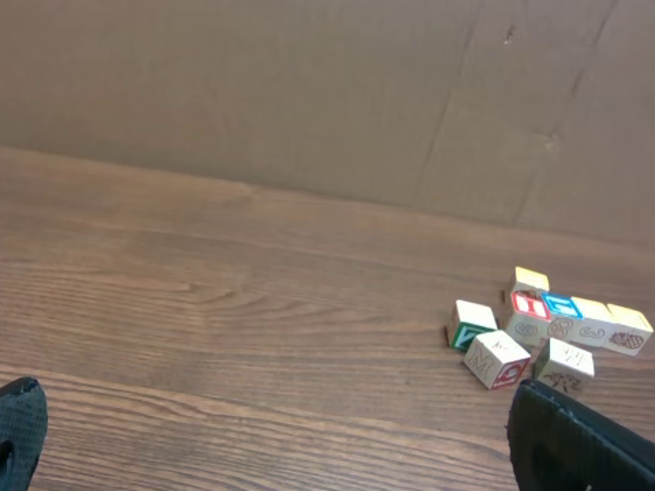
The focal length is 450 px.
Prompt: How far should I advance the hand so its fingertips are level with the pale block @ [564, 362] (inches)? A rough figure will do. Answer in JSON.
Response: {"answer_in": 7}

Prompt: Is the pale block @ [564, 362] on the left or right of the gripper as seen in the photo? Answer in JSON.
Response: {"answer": "right"}

